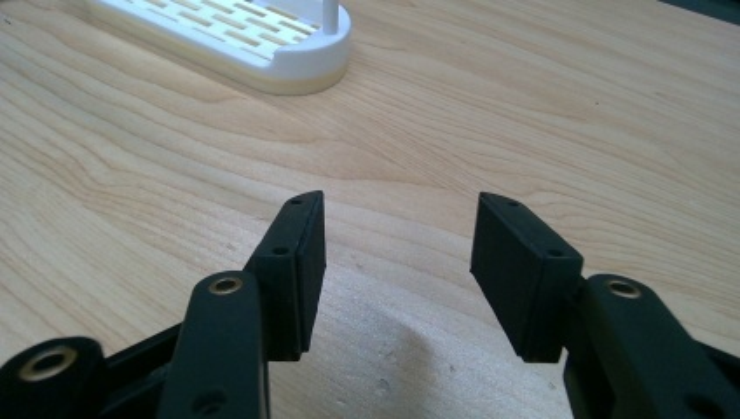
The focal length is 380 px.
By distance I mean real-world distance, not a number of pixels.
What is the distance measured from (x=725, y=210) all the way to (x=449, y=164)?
0.137 metres

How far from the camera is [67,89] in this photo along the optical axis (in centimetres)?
17.7

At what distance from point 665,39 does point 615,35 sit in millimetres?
44

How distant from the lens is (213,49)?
19.0 centimetres

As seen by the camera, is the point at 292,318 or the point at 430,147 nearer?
the point at 292,318

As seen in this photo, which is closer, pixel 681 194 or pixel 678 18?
pixel 681 194

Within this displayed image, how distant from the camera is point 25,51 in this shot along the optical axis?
0.190m

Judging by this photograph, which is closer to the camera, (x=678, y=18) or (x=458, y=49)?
(x=458, y=49)

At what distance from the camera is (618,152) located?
0.654 feet

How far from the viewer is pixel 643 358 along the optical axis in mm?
52

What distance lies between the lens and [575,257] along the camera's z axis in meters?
0.071

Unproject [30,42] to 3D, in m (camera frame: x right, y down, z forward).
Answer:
(-0.175, -0.086, 0.195)

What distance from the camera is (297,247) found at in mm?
75

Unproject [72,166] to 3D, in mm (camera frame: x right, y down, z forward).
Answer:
(-119, -17, 151)

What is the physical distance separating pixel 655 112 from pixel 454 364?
21.1 cm

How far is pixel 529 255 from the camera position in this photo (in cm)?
7.5

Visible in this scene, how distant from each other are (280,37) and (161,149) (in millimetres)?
89

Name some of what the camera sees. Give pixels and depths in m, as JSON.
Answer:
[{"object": "stand", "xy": [262, 44], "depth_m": 0.198}]
